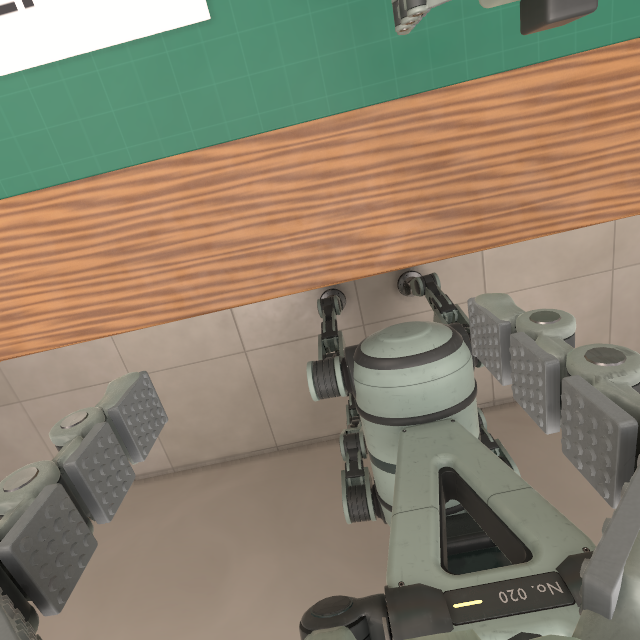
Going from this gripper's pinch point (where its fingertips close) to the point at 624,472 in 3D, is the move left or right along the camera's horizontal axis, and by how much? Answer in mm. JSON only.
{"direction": "right", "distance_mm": 63}

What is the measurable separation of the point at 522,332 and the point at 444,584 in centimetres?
54.0

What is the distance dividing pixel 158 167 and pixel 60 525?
0.60 metres

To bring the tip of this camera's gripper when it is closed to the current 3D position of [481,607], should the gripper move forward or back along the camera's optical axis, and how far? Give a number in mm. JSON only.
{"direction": "forward", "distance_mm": 337}

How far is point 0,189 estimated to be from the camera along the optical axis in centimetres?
60.1

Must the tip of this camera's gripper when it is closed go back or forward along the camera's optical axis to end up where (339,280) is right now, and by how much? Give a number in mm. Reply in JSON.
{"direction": "forward", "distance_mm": 525}

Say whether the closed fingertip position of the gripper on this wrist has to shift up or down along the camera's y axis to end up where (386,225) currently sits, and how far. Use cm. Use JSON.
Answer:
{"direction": "up", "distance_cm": 16.4}

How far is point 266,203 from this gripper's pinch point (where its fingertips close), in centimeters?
51.9

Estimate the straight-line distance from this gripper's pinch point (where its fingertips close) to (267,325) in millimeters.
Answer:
1341

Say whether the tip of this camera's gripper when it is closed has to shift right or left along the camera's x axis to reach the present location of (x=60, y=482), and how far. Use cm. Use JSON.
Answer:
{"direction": "left", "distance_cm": 6.3}

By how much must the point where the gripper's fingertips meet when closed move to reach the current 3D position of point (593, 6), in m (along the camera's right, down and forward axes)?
(0.169, -0.205, 0.098)

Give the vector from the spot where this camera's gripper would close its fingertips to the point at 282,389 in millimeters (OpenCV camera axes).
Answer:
(-142, 255, 1431)

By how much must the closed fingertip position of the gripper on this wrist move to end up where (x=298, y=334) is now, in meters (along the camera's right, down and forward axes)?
(-0.076, 0.038, 1.345)

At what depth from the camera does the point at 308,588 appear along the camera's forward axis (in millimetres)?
1121

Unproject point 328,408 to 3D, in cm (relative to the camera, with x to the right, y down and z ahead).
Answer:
(3.4, 35.2, 161.9)

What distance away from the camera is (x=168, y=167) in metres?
0.60

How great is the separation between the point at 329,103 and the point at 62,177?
15.90 inches

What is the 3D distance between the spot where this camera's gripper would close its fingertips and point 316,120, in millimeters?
528

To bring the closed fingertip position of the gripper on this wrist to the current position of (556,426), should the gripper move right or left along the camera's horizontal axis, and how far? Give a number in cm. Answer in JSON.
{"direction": "right", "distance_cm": 6.4}

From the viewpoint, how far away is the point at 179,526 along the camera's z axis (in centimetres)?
143.3
